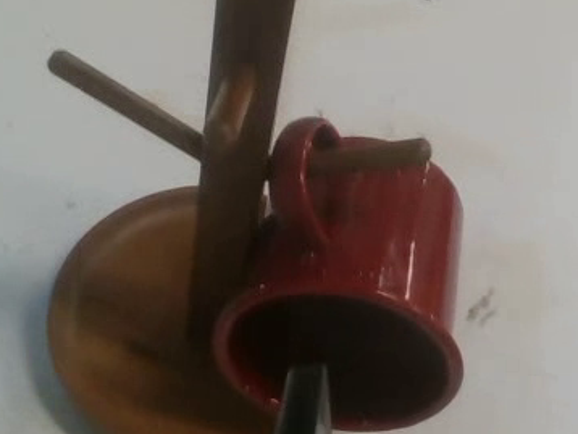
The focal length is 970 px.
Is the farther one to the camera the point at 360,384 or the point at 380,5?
the point at 380,5

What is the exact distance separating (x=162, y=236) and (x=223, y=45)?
19.7 cm

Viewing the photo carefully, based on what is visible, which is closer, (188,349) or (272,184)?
(272,184)

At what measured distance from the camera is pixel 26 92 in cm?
55.2

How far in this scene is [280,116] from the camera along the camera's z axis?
0.566 metres

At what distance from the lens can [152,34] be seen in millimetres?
590

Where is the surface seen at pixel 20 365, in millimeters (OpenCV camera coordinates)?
(-122, 68, 459)

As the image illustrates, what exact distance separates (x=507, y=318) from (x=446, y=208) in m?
0.127

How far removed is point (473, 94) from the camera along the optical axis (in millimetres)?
598

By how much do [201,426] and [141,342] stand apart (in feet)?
0.159

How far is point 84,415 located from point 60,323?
0.044 meters

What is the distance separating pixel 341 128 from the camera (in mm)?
568

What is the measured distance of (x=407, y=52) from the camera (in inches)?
24.07

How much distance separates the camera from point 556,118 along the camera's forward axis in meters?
0.595

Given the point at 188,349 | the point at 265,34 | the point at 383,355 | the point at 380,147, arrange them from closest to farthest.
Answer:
1. the point at 265,34
2. the point at 380,147
3. the point at 383,355
4. the point at 188,349

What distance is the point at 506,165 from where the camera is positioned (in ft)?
1.865

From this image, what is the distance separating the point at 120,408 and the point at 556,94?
0.337 meters

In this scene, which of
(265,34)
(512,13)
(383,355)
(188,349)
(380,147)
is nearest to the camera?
(265,34)

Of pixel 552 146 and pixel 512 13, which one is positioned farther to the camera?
pixel 512 13

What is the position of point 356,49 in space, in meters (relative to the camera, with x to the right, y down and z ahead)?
(0.042, -0.105, 0.606)

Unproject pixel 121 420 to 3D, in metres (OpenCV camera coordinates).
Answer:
(-0.073, 0.089, 0.436)

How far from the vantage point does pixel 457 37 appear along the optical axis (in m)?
0.625

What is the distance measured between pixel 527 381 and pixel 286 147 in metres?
0.205
